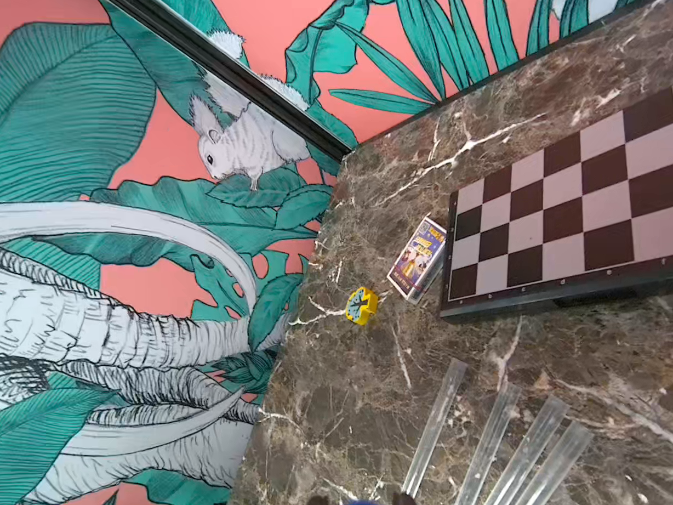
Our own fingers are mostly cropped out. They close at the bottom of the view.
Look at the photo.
Is the test tube near (564, 454) found on the right side of the jaws from the camera's view? Write 1 for yes and 0 for no.
1
would 600 mm of forward travel leave the gripper short of the yellow-and-blue toy near (363, 301)
Write 1 for yes and 0 for no.
0
How far to go forward till I'm level with the test tube near (564, 454) (millimeters)? Just the number.
131
Side offset from my fingertips to the yellow-and-blue toy near (363, 301) (millimeters)? Just the number. Positive means right.
7
